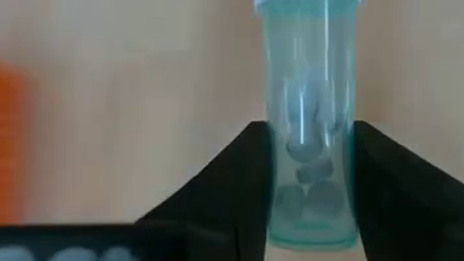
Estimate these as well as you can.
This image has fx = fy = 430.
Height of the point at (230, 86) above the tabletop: 0.0 cm
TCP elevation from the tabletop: 5.7 cm
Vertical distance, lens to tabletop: 16.7 cm
